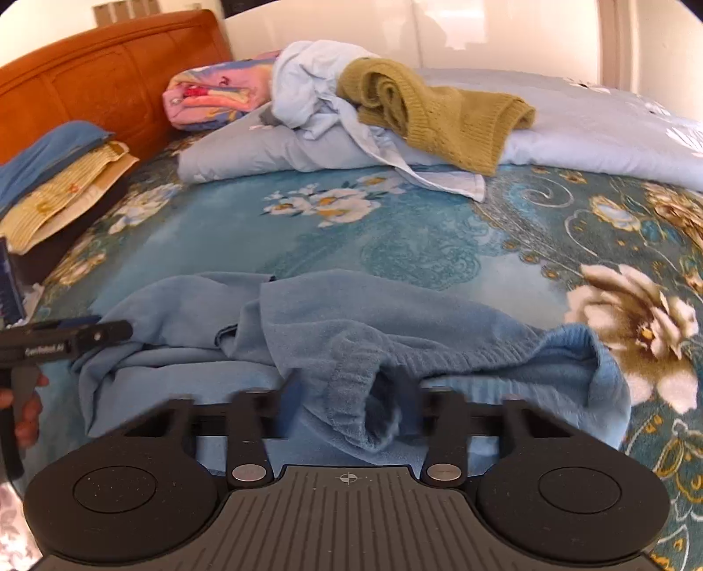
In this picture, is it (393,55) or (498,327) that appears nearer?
(498,327)

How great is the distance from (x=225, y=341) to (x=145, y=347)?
0.09 metres

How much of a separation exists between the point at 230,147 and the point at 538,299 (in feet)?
1.79

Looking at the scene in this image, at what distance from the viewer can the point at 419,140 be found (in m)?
0.37

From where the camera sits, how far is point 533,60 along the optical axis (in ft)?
3.82

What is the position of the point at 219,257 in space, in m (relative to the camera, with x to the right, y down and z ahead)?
(-0.157, -0.054, 0.383)

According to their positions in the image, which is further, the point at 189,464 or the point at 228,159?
the point at 228,159

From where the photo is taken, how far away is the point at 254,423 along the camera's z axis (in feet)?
0.25

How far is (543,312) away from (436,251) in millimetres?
119

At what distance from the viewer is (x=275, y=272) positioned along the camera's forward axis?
33.4 centimetres

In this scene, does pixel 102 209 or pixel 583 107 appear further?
pixel 102 209

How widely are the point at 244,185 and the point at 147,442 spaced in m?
0.55

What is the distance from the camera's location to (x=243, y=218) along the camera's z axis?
44.7 centimetres

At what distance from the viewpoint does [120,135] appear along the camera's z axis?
80.5 cm

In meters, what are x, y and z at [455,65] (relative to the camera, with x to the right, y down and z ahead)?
(0.562, -1.233, 1.326)

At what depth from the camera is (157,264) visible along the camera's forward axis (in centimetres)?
40.7

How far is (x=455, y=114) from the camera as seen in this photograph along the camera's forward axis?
1.265 feet
